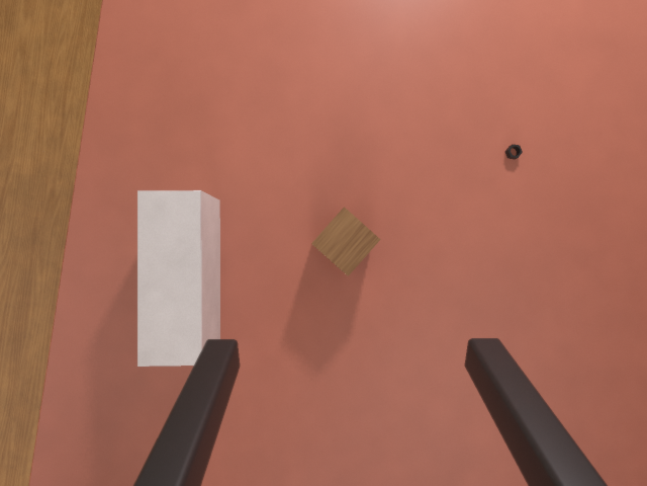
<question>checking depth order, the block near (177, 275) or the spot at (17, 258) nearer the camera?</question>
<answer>The block near (177, 275)</answer>
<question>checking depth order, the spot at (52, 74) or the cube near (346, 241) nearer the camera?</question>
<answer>The cube near (346, 241)</answer>
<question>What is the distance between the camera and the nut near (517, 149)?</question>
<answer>28.1 cm</answer>
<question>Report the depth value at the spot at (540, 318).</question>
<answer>28.2 cm</answer>
